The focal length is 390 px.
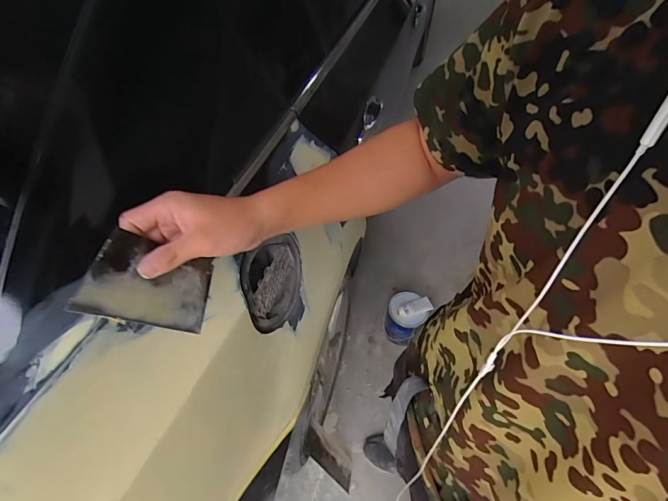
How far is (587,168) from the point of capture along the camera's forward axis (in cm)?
23.1

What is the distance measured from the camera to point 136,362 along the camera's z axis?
0.43m

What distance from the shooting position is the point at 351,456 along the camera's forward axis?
1232 mm

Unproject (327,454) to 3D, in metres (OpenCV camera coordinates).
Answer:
(-0.018, 0.553, 1.061)

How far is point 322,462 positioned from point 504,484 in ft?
2.66

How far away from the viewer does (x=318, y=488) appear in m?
1.17

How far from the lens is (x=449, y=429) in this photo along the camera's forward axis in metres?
0.37

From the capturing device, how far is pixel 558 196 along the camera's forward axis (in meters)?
0.25

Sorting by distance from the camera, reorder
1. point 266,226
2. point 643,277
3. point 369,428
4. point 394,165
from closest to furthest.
point 643,277
point 266,226
point 394,165
point 369,428

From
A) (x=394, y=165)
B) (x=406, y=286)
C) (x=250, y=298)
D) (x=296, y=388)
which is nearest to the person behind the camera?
(x=394, y=165)

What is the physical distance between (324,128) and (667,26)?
3.723 feet

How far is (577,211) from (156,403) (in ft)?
1.47

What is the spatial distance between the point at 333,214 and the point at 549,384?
0.848 feet

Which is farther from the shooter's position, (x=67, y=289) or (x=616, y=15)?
(x=67, y=289)

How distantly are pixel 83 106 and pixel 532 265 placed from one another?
1.40 meters

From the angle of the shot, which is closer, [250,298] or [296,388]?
[250,298]

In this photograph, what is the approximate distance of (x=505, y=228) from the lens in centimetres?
30.8

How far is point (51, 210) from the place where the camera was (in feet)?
3.38

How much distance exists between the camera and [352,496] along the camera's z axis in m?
1.17

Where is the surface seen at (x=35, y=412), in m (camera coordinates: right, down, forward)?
(-0.281, 0.153, 0.363)

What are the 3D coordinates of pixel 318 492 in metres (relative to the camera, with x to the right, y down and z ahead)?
(-0.046, 0.718, 1.162)

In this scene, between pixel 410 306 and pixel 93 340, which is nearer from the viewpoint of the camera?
pixel 93 340

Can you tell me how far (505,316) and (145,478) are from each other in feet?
1.37
